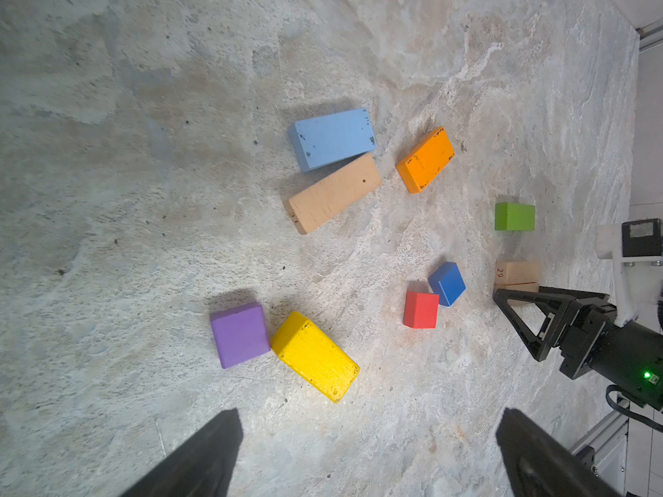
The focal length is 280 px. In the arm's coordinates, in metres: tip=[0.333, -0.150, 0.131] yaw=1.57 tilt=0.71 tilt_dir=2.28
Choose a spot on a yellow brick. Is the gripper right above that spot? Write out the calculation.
Yellow brick: pixel (314, 355)
Going straight down, the gripper lands at: (283, 348)
Gap right in the image ≈ 0.020 m
Gap up in the image ≈ -0.008 m
Image right, in the arm's axes = (cos(yaw), sin(yaw)) = (cos(1.57), sin(1.57)) = (0.001, 1.000)
Image up, in the arm's axes = (-sin(yaw), cos(yaw)) = (-1.000, 0.001)
Move = gap right × image right + gap up × image up = 0.020 × (0.001, 1.000) + (-0.008) × (-1.000, 0.001) = (0.008, 0.020) m
Target = tip + move = (0.333, -0.150) + (0.008, 0.020) = (0.341, -0.130) m
Distance to move = √(0.008² + 0.020²) = 0.022 m
Lined up (within 0.02 m)? 0.022 ≥ 0.02, so no
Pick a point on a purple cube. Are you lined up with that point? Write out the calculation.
Purple cube: pixel (240, 335)
Going straight down, the gripper lands at: (283, 348)
Gap right in the image ≈ -0.023 m
Gap up in the image ≈ 0.008 m
Image right, in the arm's axes = (cos(yaw), sin(yaw)) = (cos(1.57), sin(1.57)) = (0.001, 1.000)
Image up, in the arm's axes = (-sin(yaw), cos(yaw)) = (-1.000, 0.001)
Move = gap right × image right + gap up × image up = -0.023 × (0.001, 1.000) + 0.008 × (-1.000, 0.001) = (-0.008, -0.023) m
Target = tip + move = (0.333, -0.150) + (-0.008, -0.023) = (0.325, -0.173) m
Distance to move = √((-0.008)² + (-0.023)²) = 0.024 m
Lined up (within 0.02 m)? 0.024 ≥ 0.02, so no
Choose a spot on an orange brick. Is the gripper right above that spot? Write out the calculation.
Orange brick: pixel (426, 158)
Going straight down, the gripper lands at: (283, 348)
Gap right in the image ≈ 0.128 m
Gap up in the image ≈ 0.134 m
Image right, in the arm's axes = (cos(yaw), sin(yaw)) = (cos(1.57), sin(1.57)) = (0.001, 1.000)
Image up, in the arm's axes = (-sin(yaw), cos(yaw)) = (-1.000, 0.001)
Move = gap right × image right + gap up × image up = 0.128 × (0.001, 1.000) + 0.134 × (-1.000, 0.001) = (-0.134, 0.128) m
Target = tip + move = (0.333, -0.150) + (-0.134, 0.128) = (0.199, -0.022) m
Distance to move = √((-0.134)² + 0.128²) = 0.185 m
Lined up (within 0.02 m)? 0.185 ≥ 0.02, so no
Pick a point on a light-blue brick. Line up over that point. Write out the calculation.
Light-blue brick: pixel (332, 138)
Going straight down, the gripper lands at: (283, 348)
Gap right in the image ≈ 0.038 m
Gap up in the image ≈ 0.131 m
Image right, in the arm's axes = (cos(yaw), sin(yaw)) = (cos(1.57), sin(1.57)) = (0.001, 1.000)
Image up, in the arm's axes = (-sin(yaw), cos(yaw)) = (-1.000, 0.001)
Move = gap right × image right + gap up × image up = 0.038 × (0.001, 1.000) + 0.131 × (-1.000, 0.001) = (-0.131, 0.038) m
Target = tip + move = (0.333, -0.150) + (-0.131, 0.038) = (0.202, -0.112) m
Distance to move = √((-0.131)² + 0.038²) = 0.136 m
Lined up before moving (within 0.02 m)? 0.136 ≥ 0.02, so no
